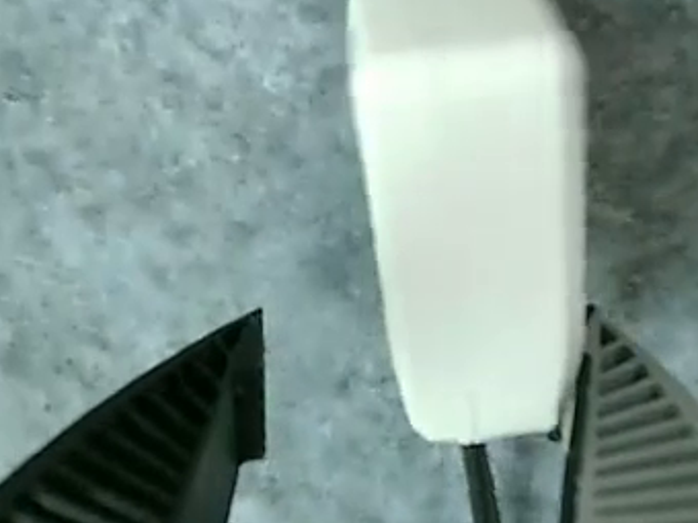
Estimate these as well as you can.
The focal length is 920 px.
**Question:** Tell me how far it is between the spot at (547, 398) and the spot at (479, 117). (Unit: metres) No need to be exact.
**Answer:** 0.04 m.

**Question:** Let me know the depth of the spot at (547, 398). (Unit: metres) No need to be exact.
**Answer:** 0.11 m.

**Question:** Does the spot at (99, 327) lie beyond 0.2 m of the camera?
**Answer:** No.

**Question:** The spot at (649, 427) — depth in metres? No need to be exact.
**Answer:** 0.10 m.

